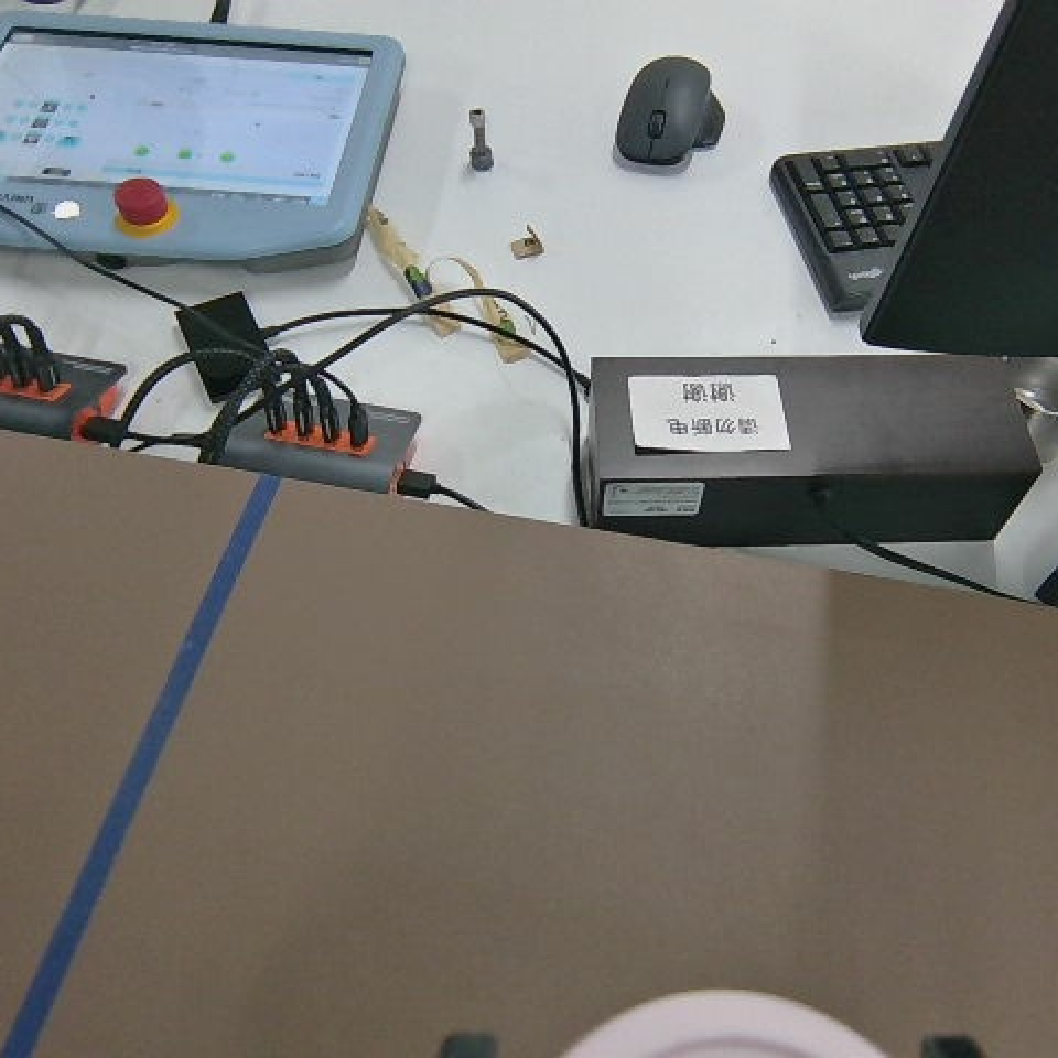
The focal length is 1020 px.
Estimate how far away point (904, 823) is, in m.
0.381
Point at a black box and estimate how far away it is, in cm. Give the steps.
Position in the image: (909, 446)
Endpoints: (589, 452), (1032, 449)
Size in pixels = sqrt((1032 - 589)**2 + (452 - 449)**2) = 443 px
Actual size ~ 22.9 cm
Depth = focal length * actual size / size in pixels = 1020 * 22.9 / 443 = 52.7 cm
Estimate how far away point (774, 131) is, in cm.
75.6
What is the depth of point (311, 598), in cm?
41.6
